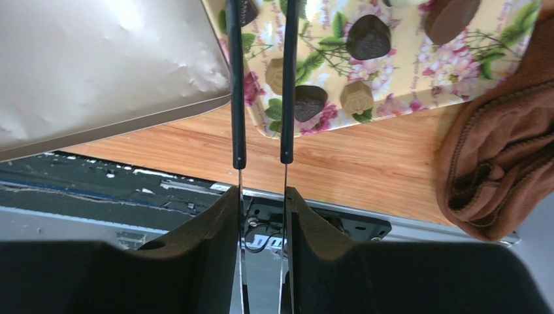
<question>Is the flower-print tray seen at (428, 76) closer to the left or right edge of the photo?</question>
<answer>right</answer>
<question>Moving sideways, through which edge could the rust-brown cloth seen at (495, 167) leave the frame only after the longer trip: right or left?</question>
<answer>left</answer>
